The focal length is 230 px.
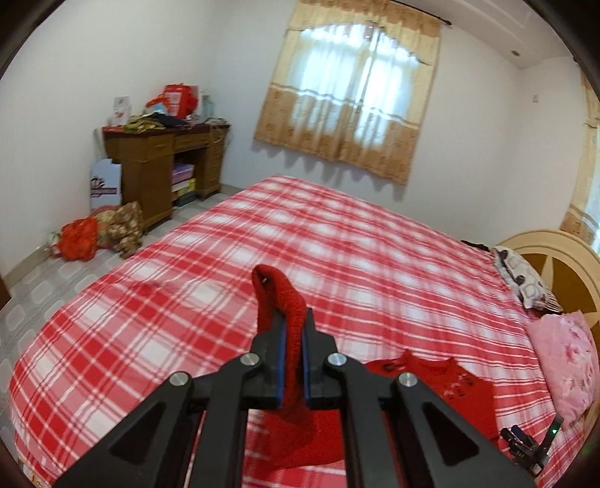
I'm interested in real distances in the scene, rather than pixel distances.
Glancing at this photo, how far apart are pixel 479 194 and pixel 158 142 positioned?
109.72 inches

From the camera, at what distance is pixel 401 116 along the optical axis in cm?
155.9

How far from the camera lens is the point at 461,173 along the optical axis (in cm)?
164.6

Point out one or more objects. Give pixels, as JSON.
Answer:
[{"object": "sleeve", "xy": [278, 292]}]

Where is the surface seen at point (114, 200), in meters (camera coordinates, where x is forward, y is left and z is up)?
(1.317, 1.339, 0.419)

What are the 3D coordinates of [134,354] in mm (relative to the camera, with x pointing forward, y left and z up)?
(280, 253, -156)

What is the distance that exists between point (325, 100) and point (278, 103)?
427 mm

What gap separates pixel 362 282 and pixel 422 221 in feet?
5.846

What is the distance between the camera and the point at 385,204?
2009 millimetres

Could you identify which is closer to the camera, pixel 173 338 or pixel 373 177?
pixel 173 338

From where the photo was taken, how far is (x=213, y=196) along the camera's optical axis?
224.1 cm

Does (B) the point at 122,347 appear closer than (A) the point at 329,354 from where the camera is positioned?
No

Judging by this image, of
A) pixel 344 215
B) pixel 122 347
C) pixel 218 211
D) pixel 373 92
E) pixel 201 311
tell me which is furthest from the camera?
pixel 373 92

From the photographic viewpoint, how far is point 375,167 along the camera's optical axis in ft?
6.018

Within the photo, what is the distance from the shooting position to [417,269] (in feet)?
2.475

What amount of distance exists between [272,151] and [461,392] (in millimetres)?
2229

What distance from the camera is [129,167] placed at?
1.221 m

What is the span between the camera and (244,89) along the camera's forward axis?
5.873 feet
